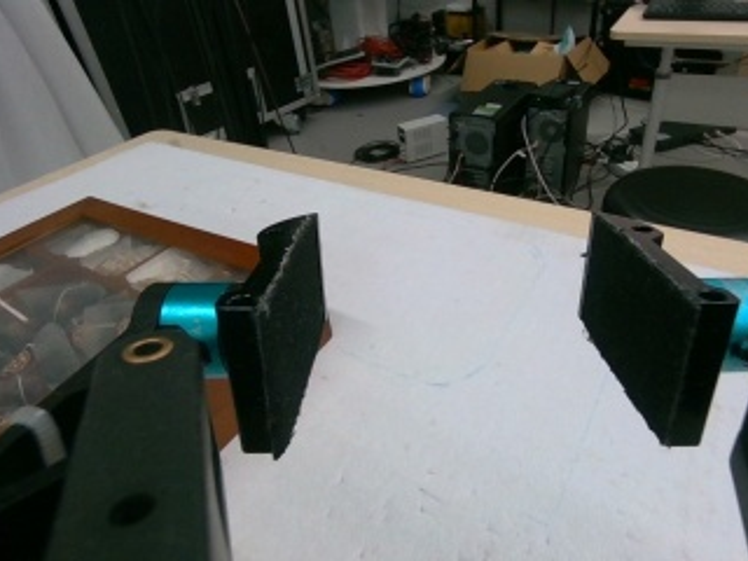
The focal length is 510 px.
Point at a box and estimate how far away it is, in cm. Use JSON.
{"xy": [508, 57], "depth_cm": 246.2}
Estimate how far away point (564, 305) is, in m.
0.370
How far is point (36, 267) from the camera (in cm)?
36.6
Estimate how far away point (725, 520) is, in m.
0.239
